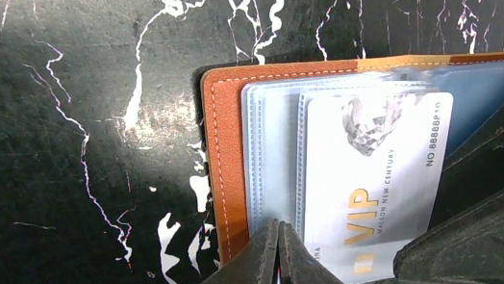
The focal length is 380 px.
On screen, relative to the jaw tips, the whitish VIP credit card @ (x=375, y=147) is higher.
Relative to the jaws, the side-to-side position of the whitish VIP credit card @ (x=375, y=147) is 37 millimeters right.
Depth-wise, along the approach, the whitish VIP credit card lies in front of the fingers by 18 millimeters.
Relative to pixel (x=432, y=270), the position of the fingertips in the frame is higher.
